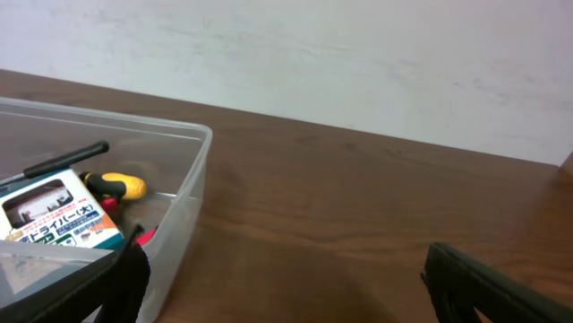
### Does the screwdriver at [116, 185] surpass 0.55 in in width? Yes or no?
yes

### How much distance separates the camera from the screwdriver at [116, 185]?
approx. 12 in

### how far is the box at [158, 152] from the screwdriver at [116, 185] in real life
approx. 2 in

